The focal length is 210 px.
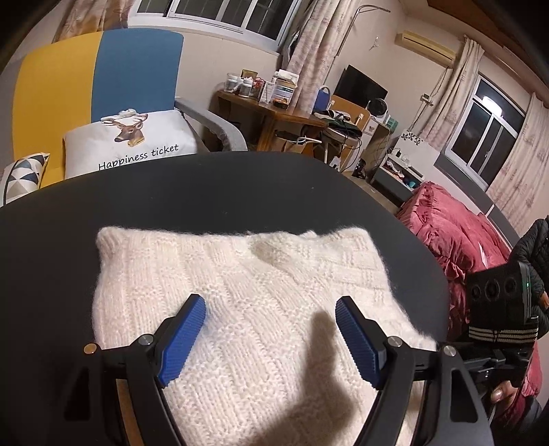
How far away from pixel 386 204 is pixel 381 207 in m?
1.91

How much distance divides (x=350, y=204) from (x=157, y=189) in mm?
364

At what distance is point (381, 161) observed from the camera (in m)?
2.25

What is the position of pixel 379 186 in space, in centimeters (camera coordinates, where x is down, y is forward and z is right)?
(-64.5, 226.1, 133.3)

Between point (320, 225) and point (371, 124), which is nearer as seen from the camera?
point (320, 225)

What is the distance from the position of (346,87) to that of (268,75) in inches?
40.76

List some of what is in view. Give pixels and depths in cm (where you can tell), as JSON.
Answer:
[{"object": "deer cushion", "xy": [130, 141], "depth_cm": 51.2}, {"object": "cluttered wooden desk", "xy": [275, 113], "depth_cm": 87.6}, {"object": "black bench", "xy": [223, 192], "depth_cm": 30.7}, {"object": "air conditioner", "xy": [425, 45]}, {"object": "red quilt", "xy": [450, 233], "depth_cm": 61.5}]

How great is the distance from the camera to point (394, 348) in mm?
65

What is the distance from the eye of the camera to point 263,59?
1.06 meters

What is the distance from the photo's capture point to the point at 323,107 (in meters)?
1.57

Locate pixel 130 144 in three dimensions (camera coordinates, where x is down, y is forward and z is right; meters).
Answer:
(-0.298, 0.509, -0.439)

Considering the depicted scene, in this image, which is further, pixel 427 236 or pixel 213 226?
pixel 427 236

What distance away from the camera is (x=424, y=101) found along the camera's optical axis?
168.3 cm

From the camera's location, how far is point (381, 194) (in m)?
2.22

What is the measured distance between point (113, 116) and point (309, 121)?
99.8cm

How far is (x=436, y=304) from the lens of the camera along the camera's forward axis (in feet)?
0.91

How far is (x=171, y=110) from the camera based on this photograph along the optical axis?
0.68 metres

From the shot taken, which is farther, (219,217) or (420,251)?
(420,251)
